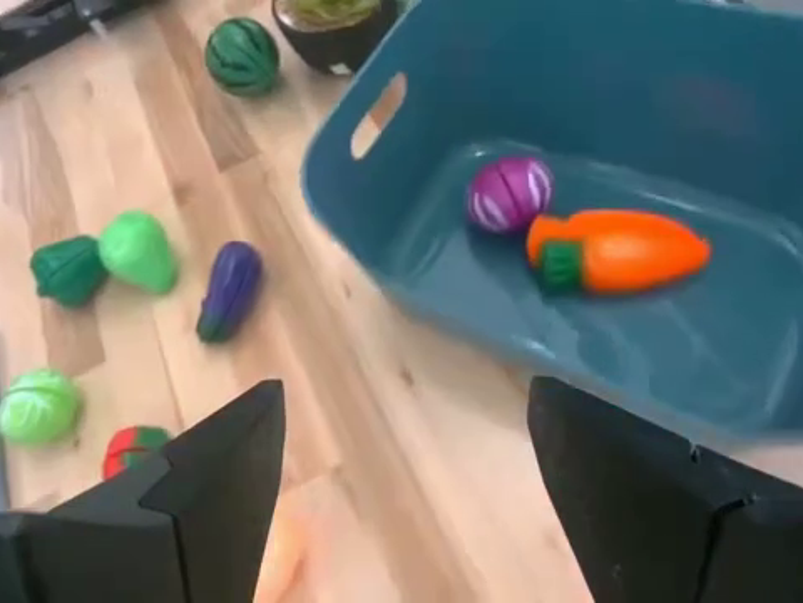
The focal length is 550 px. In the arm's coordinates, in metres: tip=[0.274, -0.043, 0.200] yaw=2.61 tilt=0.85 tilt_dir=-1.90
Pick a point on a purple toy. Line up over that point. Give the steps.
Purple toy: at (509, 191)
Where the gripper would land: (463, 515)
Error right in the image ≈ 0.046 m
Error up in the image ≈ 0.182 m
Image right, in the arm's axes = (cos(yaw), sin(yaw)) = (cos(2.61), sin(2.61)) = (-0.862, 0.507)
Image up, in the arm's axes = (-sin(yaw), cos(yaw)) = (-0.507, -0.862)
Move = error right × image right + error up × image up = 0.046 × (-0.862, 0.507) + 0.182 × (-0.507, -0.862) = (-0.132, -0.134) m
New position = tip + move = (0.274, -0.043) + (-0.132, -0.134) = (0.142, -0.177) m
Length of the move = √((-0.132)² + (-0.134)²) = 0.188 m
Lined up to begin with (within 0.02 m)? 0.188 ≥ 0.02, so no
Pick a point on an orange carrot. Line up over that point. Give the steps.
Orange carrot: at (619, 248)
Where the gripper would land: (463, 515)
Error right in the image ≈ 0.102 m
Error up in the image ≈ 0.136 m
Image right, in the arm's axes = (cos(yaw), sin(yaw)) = (cos(2.61), sin(2.61)) = (-0.862, 0.507)
Image up, in the arm's axes = (-sin(yaw), cos(yaw)) = (-0.507, -0.862)
Move = error right × image right + error up × image up = 0.102 × (-0.862, 0.507) + 0.136 × (-0.507, -0.862) = (-0.157, -0.066) m
New position = tip + move = (0.274, -0.043) + (-0.157, -0.066) = (0.117, -0.109) m
Length of the move = √((-0.157)² + (-0.066)²) = 0.170 m
Lined up to begin with (within 0.02 m)? 0.170 ≥ 0.02, so no
